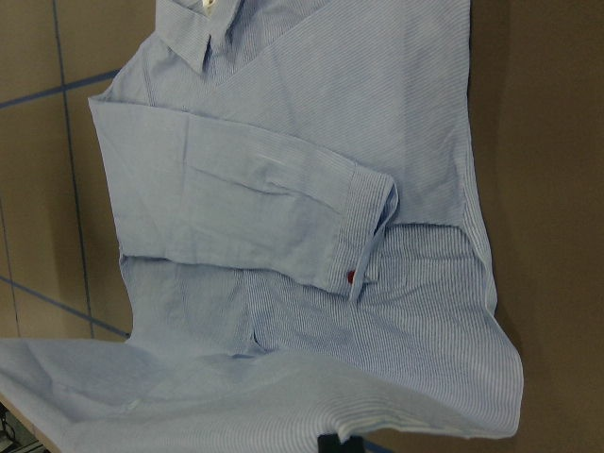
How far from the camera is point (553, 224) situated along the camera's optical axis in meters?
0.294

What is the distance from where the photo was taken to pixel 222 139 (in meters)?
0.481

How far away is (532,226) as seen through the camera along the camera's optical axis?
0.303m

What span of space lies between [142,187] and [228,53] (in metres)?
0.245

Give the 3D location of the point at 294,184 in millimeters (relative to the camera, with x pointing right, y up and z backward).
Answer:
(-8, 40, -424)

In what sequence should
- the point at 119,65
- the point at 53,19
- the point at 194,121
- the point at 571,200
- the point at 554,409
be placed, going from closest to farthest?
the point at 571,200 → the point at 554,409 → the point at 194,121 → the point at 119,65 → the point at 53,19

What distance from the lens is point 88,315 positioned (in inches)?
31.11

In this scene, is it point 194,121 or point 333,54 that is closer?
point 333,54

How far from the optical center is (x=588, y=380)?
294mm

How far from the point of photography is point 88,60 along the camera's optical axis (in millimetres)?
653

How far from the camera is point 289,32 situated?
399 millimetres

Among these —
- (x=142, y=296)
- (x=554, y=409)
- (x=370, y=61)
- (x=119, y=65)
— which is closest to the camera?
(x=554, y=409)

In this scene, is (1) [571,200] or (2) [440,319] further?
(2) [440,319]

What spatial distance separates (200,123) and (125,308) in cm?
35.6

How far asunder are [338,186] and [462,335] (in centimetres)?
16.2

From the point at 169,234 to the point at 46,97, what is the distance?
1.338 ft

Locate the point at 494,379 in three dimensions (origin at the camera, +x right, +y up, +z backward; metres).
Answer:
(0.147, -0.119, -0.334)

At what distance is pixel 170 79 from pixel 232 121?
0.123 metres

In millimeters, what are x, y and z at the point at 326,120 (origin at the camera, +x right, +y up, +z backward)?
(21, 94, -392)

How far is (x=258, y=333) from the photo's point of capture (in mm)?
480

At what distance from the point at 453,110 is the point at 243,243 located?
259mm

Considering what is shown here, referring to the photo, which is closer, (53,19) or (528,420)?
(528,420)

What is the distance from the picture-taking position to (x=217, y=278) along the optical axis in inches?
20.63
